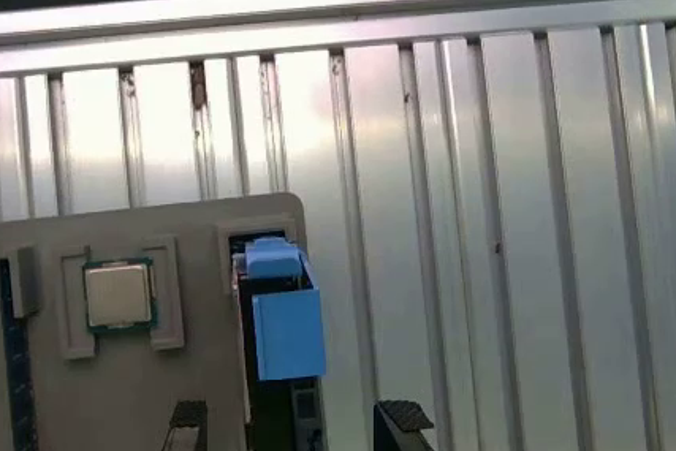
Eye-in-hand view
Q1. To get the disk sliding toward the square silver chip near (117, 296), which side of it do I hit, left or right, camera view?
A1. right

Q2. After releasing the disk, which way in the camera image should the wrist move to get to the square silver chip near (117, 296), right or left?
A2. left

